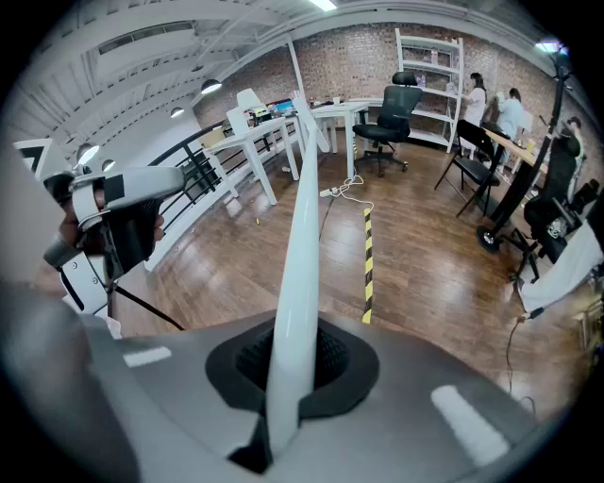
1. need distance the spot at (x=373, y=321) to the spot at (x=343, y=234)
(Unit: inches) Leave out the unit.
25.5
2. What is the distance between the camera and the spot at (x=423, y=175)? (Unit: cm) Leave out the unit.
131.8
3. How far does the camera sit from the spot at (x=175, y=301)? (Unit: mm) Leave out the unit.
1019
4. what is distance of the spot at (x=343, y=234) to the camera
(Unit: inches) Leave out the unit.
42.8
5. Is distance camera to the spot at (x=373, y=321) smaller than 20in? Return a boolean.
False
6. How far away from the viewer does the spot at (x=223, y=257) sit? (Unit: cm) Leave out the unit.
122.4
